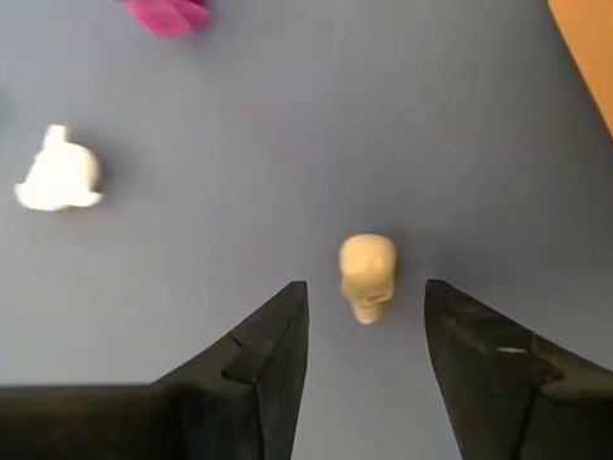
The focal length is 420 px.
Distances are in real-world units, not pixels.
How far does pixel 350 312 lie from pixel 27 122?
0.113 m

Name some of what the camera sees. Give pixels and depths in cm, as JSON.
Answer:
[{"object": "small cream plastic skull", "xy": [368, 277], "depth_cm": 10.4}]

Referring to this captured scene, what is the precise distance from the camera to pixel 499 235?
0.104 meters

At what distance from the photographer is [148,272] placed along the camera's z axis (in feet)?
0.432

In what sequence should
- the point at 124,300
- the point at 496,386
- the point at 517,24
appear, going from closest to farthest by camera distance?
1. the point at 496,386
2. the point at 517,24
3. the point at 124,300

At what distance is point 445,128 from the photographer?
0.101 meters

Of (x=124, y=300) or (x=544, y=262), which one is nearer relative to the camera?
(x=544, y=262)

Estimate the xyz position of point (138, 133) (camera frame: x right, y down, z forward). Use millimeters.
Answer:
(-48, -28, 122)

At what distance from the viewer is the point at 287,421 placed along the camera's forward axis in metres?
0.067

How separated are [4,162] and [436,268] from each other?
0.446 feet

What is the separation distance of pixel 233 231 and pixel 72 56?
67 millimetres

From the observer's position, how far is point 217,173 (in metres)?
0.119

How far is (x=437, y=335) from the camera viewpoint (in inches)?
3.64

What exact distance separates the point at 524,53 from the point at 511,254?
4.9cm

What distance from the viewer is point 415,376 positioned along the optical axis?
11.8cm

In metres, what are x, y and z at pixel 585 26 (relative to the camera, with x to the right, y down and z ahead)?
(0.048, -0.035, 0.069)

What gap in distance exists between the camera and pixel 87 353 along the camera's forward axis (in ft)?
0.476

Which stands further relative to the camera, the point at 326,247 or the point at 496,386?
the point at 326,247
